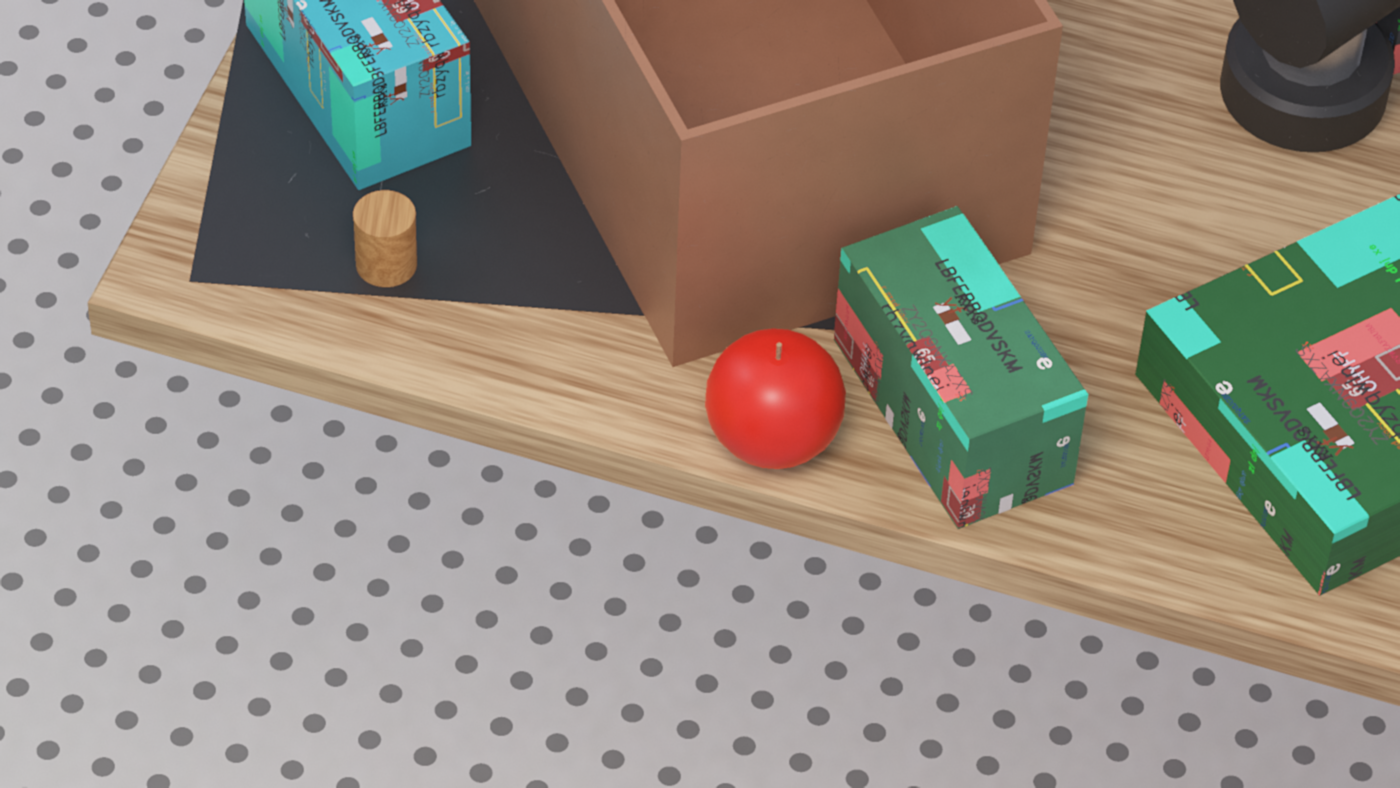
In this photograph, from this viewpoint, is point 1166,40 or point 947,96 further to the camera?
point 1166,40

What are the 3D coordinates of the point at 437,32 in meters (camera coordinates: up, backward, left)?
(0.183, -2.196, 0.133)

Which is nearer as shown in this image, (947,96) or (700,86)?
(947,96)

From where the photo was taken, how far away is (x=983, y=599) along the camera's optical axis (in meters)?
3.10

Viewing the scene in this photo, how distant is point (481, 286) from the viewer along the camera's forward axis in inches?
86.50

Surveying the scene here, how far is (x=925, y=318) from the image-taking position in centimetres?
209.8

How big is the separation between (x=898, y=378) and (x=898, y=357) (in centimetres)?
1.4

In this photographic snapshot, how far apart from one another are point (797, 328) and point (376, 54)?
25.3cm

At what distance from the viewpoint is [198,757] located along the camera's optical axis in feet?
9.83

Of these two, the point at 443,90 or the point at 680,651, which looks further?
the point at 680,651

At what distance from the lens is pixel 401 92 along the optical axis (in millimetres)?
2195

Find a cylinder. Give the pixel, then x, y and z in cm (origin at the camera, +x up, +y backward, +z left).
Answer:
(385, 238), at (7.8, -216.5, 15.7)

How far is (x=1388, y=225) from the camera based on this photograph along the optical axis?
2.17 m

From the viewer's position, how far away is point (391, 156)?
2.23m

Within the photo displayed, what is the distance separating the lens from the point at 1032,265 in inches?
87.29

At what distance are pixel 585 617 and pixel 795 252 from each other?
97.8cm

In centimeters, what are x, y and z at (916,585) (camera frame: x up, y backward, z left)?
(-13.7, -310.6, -15.5)

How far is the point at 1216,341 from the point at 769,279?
0.729 ft
